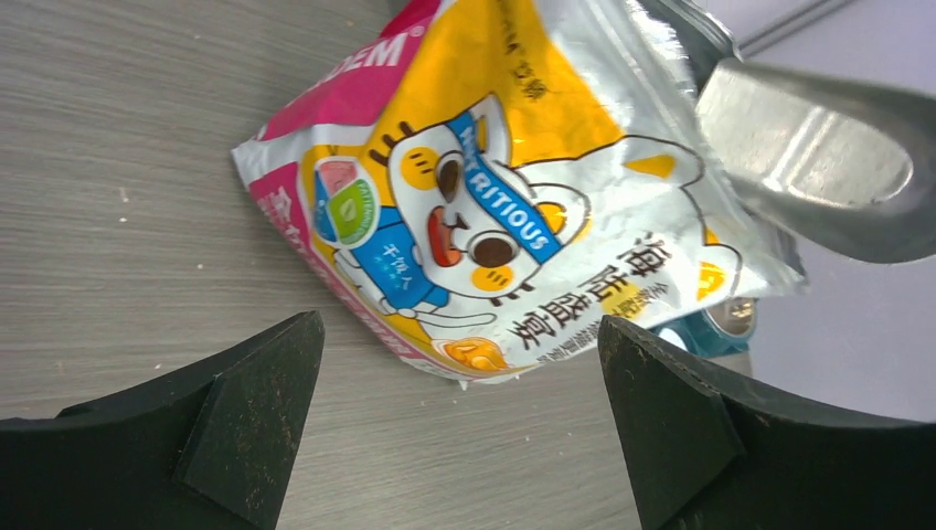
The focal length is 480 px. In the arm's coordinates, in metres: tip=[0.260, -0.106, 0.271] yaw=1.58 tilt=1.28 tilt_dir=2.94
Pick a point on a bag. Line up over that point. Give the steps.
Bag: pixel (486, 177)
Going straight down, the gripper lands at: (259, 386)
Offset right in the image ≈ 0.036 m
Offset up in the image ≈ 0.079 m
Image right, in the arm's axes = (cos(yaw), sin(yaw)) = (cos(1.58), sin(1.58)) = (-0.009, 1.000)
Image up, in the arm's axes = (-sin(yaw), cos(yaw)) = (-1.000, -0.009)
Move = offset right · image right + offset up · image up = 0.036 · (-0.009, 1.000) + 0.079 · (-1.000, -0.009) = (-0.079, 0.035) m
Goal = tip + move = (0.260, -0.106) + (-0.079, 0.035) = (0.181, -0.071) m
Distance to move = √((-0.079)² + 0.035²) = 0.086 m
Already lined up (within 0.02 m)? 0.086 ≥ 0.02, so no
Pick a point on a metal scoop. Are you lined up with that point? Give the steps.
Metal scoop: pixel (823, 140)
Going straight down, the gripper lands at: (259, 386)
Offset right in the image ≈ 0.180 m
Offset up in the image ≈ 0.105 m
Image right, in the arm's axes = (cos(yaw), sin(yaw)) = (cos(1.58), sin(1.58)) = (-0.009, 1.000)
Image up, in the arm's axes = (-sin(yaw), cos(yaw)) = (-1.000, -0.009)
Move = offset right · image right + offset up · image up = 0.180 · (-0.009, 1.000) + 0.105 · (-1.000, -0.009) = (-0.107, 0.179) m
Goal = tip + move = (0.260, -0.106) + (-0.107, 0.179) = (0.153, 0.073) m
Distance to move = √((-0.107)² + 0.179²) = 0.209 m
Lined up (within 0.02 m)? 0.209 ≥ 0.02, so no
